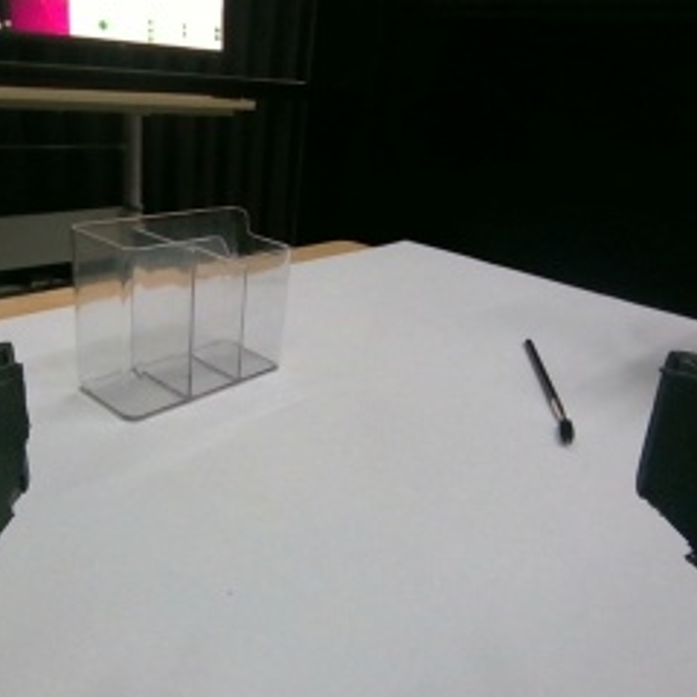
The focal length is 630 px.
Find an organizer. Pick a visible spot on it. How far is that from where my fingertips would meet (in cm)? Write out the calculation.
Where the fingertips would meet: pixel (326, 391), depth ≈ 11.4 cm
Organizer: pixel (184, 309), depth ≈ 35.8 cm
Forward = object depth − fingertip depth = 35.8 − 11.4 = 24.4 cm
Right of the fingertips ≈ -6.0 cm
Down from the fingertips ≈ -3.0 cm
Straight-line distance = √(forward² + right² + down²) = √(24.4² + (-6.0)² + (-3.0)²) = 25.3 cm
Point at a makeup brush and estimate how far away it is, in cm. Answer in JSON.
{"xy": [547, 393], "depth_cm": 43.7}
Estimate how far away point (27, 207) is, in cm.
206.5
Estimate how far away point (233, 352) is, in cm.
40.4
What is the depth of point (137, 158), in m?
1.87
